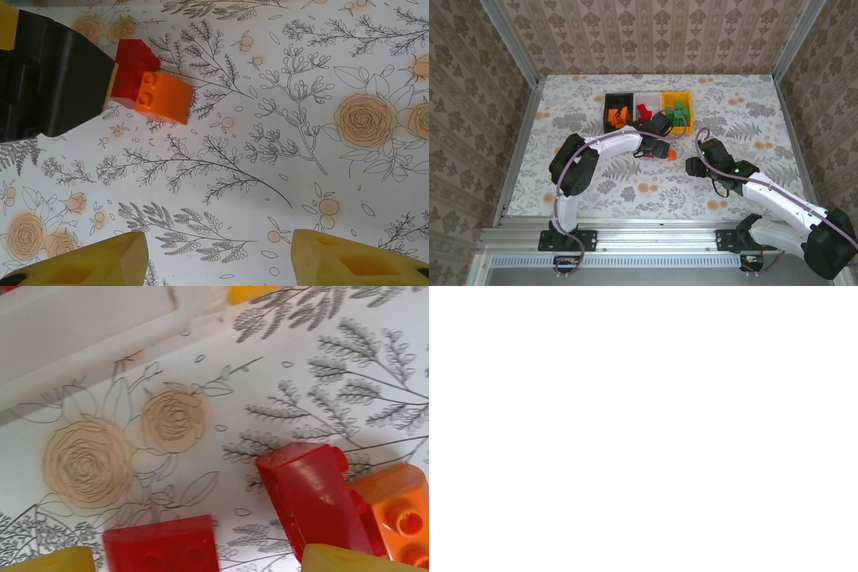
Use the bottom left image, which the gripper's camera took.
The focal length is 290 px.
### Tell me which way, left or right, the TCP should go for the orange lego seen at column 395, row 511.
right

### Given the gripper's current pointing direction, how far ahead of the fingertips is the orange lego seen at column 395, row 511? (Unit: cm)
1.1

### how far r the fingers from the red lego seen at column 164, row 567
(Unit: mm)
19

